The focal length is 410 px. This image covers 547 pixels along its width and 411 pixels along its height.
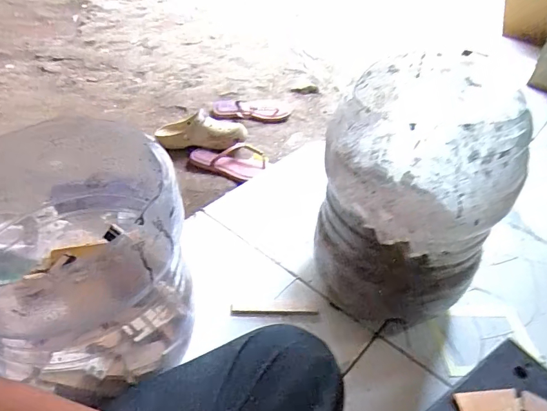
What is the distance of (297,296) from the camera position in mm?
651

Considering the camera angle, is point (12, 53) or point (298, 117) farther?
point (12, 53)

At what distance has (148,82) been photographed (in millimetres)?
1346

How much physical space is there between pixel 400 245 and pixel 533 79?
43.21 inches

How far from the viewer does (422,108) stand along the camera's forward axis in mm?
639

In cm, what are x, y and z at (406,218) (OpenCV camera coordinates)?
(14.7, 1.5, 45.6)

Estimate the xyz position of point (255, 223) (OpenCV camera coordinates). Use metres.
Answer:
(-0.039, 0.041, 0.909)

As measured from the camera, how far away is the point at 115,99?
4.178ft

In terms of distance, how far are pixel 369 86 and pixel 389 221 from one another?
0.707 ft

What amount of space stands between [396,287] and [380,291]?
0.023 meters

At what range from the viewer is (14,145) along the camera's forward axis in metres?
1.190

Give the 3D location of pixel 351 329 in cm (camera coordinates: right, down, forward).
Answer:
(11.5, 18.3, 60.8)

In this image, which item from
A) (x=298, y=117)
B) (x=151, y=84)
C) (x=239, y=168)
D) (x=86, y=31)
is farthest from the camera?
(x=86, y=31)

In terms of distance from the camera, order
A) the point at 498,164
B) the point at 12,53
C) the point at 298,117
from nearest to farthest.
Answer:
the point at 498,164 < the point at 298,117 < the point at 12,53

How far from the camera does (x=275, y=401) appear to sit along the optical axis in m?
0.401

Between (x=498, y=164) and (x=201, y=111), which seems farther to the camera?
(x=201, y=111)

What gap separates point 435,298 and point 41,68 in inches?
60.29

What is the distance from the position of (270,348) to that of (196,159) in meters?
0.683

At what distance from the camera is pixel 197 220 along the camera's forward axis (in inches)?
31.19

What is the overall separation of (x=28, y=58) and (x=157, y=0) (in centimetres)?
61.1

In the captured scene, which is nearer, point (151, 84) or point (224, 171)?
point (224, 171)

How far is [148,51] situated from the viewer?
5.056ft

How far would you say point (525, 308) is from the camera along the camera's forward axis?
659 millimetres
